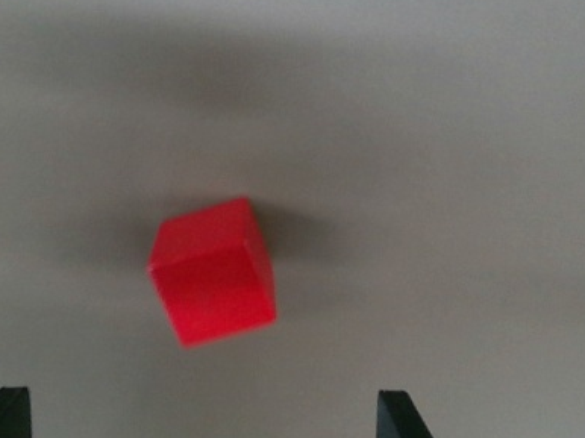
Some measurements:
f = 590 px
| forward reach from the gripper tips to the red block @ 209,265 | 10.7cm. |
